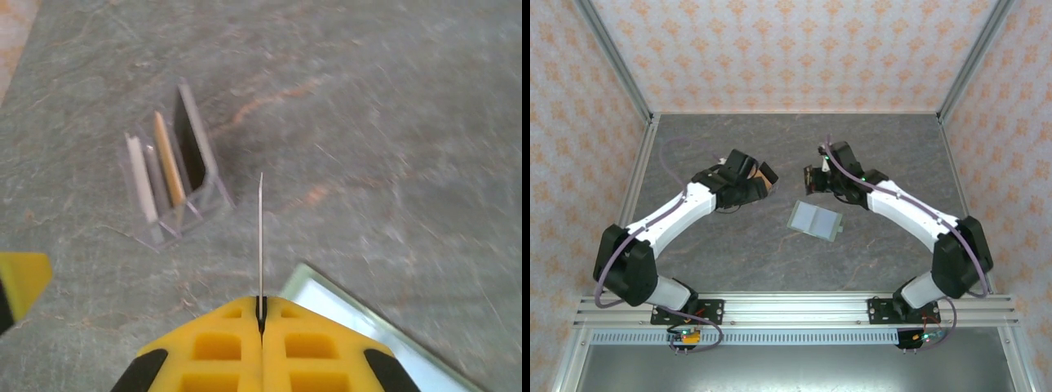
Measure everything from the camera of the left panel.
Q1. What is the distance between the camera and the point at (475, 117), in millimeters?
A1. 226 mm.

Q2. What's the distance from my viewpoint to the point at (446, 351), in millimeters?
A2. 201 mm.

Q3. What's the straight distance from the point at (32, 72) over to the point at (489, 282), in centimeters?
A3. 63.1 cm.

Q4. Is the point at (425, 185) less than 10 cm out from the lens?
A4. No.

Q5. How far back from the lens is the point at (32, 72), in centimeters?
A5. 49.2 cm.

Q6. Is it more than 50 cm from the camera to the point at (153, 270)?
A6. No.

